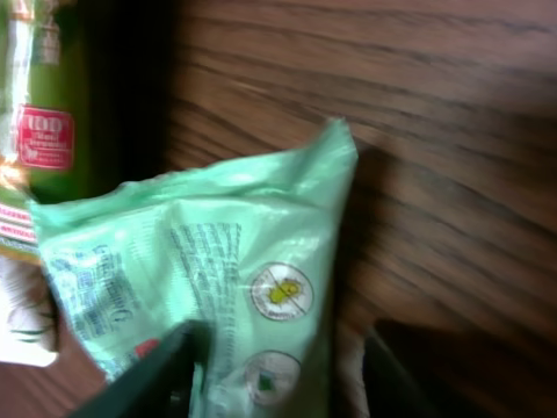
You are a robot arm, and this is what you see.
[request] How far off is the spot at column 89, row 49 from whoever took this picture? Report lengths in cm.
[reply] Approximately 9.9 centimetres.
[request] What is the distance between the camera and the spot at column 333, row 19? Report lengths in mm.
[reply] Approximately 97 millimetres.
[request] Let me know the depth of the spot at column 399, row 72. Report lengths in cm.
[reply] Approximately 9.0 centimetres.
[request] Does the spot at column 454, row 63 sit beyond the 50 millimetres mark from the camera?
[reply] Yes.
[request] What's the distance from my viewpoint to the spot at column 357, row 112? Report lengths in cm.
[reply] Approximately 9.6 centimetres.
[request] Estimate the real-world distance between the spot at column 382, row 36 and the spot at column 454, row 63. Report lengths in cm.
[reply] Approximately 1.9 centimetres.
